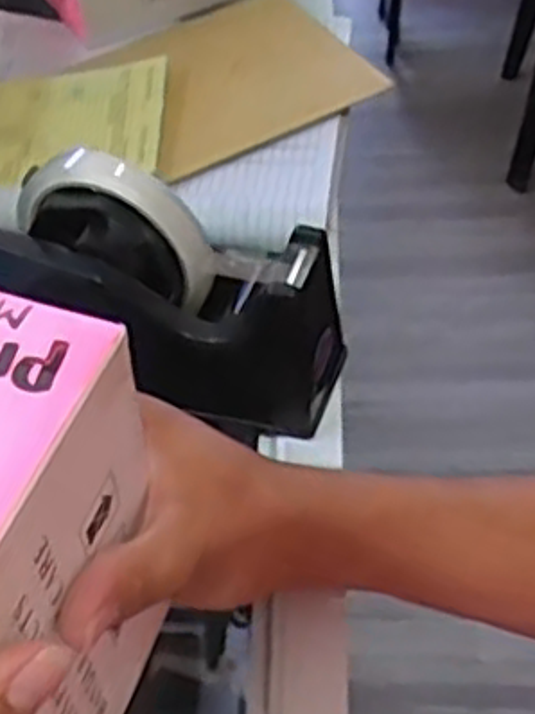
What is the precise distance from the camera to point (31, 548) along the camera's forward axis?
272 millimetres

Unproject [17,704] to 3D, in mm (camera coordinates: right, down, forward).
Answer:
(-65, 90, 260)

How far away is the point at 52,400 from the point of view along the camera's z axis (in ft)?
0.902

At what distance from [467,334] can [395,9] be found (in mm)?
880

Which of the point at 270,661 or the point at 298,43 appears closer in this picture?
the point at 270,661

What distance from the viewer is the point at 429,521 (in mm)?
395

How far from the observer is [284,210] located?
21.49 inches

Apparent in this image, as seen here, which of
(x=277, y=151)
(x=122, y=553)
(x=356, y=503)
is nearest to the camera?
(x=122, y=553)

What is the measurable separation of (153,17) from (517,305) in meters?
1.423

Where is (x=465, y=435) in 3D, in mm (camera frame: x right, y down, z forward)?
(332, 134, 1793)

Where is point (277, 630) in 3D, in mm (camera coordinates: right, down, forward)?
(4, 111, 415)

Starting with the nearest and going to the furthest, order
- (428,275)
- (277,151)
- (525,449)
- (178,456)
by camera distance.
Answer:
1. (178,456)
2. (277,151)
3. (525,449)
4. (428,275)

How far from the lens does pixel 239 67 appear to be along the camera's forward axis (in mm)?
624

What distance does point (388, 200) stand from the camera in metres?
2.135

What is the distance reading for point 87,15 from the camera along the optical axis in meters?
0.655

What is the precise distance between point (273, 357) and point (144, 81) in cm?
23.1

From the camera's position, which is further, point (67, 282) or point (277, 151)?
point (277, 151)

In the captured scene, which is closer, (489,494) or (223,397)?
(489,494)

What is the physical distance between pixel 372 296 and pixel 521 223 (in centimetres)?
37.5

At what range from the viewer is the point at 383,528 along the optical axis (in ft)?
1.271

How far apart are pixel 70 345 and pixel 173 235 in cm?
15.6

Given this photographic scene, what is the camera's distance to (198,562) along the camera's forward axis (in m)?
0.349

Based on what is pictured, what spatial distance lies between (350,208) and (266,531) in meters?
1.788
